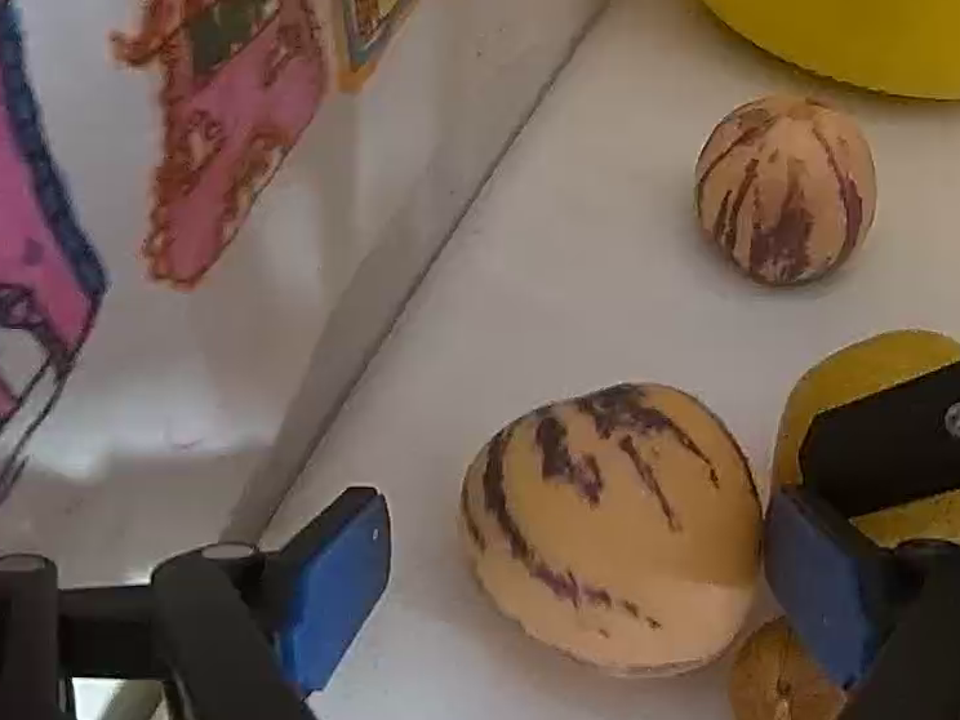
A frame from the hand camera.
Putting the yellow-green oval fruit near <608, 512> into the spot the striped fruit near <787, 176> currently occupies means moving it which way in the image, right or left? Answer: right
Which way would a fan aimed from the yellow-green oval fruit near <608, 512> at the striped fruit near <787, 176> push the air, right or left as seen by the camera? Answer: right
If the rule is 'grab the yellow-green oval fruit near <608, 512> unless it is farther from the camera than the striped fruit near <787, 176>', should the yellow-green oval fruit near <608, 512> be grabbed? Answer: yes
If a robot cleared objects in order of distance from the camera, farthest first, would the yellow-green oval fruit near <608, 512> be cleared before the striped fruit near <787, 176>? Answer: no
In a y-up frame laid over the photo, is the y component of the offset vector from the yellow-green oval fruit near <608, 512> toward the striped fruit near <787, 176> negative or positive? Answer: positive
